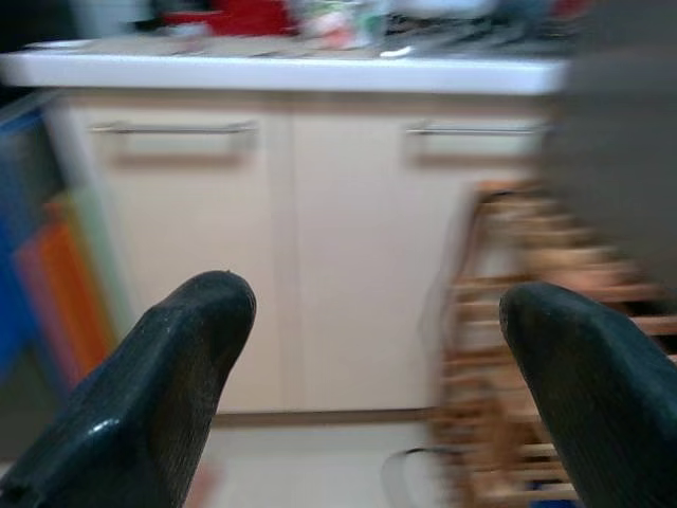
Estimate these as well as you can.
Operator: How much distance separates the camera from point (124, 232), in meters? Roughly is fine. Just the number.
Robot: 0.72
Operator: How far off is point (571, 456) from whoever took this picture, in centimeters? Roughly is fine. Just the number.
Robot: 8
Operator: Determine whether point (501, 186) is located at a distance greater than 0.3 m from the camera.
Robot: yes
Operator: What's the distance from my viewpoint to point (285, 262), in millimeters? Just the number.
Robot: 761
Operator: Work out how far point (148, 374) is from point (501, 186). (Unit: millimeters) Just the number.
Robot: 645
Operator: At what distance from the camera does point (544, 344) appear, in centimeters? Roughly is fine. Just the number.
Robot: 9
